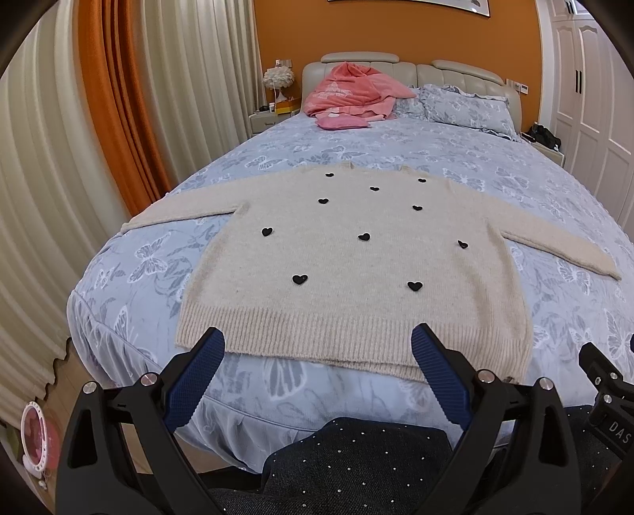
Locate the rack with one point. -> I don't see the rack anywhere in the frame.
how far apart the cream sweater at (357, 258) and point (515, 231)
Roughly is fine. -> About 356 mm apart.
